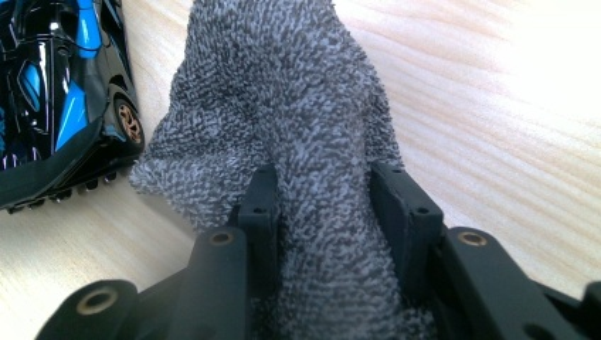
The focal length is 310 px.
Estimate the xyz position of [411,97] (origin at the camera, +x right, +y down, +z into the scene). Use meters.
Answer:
(0.050, -0.032, 0.137)

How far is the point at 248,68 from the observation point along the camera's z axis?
92mm

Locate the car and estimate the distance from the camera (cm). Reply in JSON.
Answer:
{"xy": [63, 92], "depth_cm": 11.2}

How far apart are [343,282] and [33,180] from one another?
100mm

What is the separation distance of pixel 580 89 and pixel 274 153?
0.141 meters

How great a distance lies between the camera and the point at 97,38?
0.421 feet

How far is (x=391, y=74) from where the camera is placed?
14.2 cm

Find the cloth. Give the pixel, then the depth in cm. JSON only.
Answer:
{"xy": [284, 106], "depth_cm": 8.4}

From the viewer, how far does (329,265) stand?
0.228ft

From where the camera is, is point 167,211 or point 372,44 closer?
point 167,211

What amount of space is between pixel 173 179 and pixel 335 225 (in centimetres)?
5.7

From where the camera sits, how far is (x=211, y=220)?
0.093 metres

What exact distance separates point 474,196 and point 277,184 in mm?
83

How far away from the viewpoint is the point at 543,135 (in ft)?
0.417

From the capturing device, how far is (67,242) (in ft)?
0.399

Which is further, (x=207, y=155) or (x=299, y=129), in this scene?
(x=207, y=155)

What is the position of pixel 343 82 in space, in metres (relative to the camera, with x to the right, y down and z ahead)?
(0.011, -0.022, 0.079)

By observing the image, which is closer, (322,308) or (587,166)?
(322,308)

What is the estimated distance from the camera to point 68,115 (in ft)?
0.355
